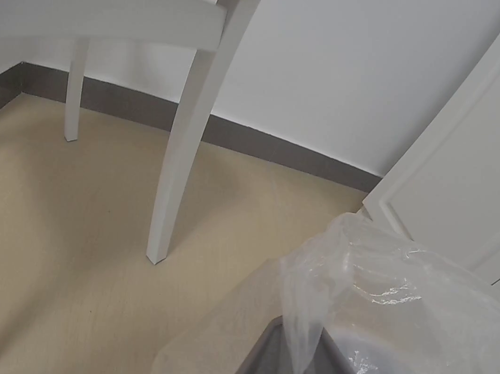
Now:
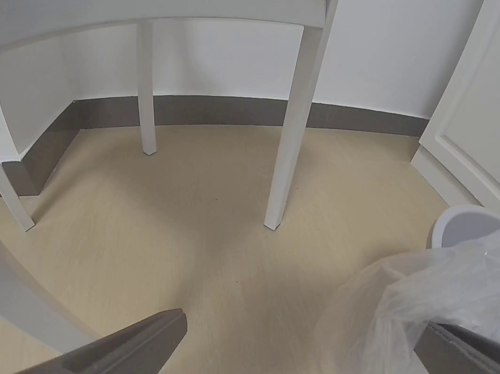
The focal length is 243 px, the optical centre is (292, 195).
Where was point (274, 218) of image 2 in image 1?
[154, 251]
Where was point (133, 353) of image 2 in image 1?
on the gripper
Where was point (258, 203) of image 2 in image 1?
[152, 228]
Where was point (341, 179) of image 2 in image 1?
[260, 222]
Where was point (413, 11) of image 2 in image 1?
[394, 64]
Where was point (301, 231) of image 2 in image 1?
[184, 273]
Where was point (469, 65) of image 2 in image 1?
[434, 135]
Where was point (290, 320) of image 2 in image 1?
[132, 370]
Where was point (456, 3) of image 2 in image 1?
[443, 68]
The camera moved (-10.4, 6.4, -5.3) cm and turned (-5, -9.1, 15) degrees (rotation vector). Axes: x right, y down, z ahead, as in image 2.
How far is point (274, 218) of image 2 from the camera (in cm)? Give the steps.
In image 1: (154, 251)
Lens distortion: too large to triangulate
Estimated depth ~ 44.8 cm
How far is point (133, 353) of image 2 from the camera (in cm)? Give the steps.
In image 1: it moves with the camera, so can't triangulate
Estimated depth ~ 5.8 cm
